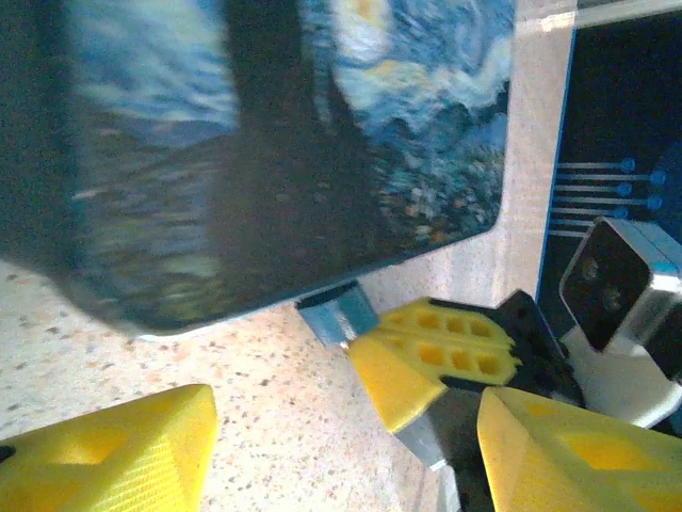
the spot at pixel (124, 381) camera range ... 0.134 m.
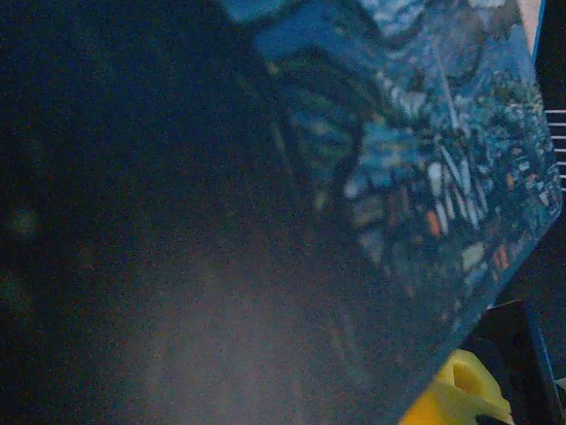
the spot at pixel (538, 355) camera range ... 0.139 m.
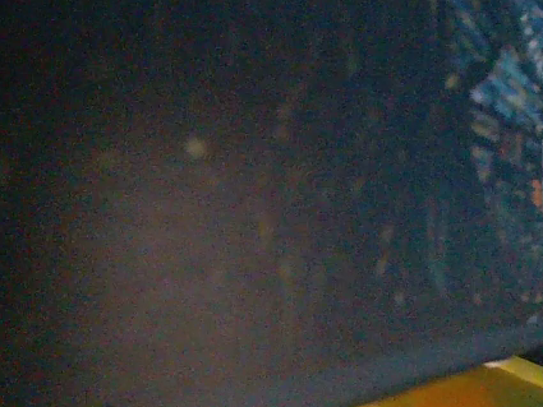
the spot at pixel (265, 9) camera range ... 0.052 m.
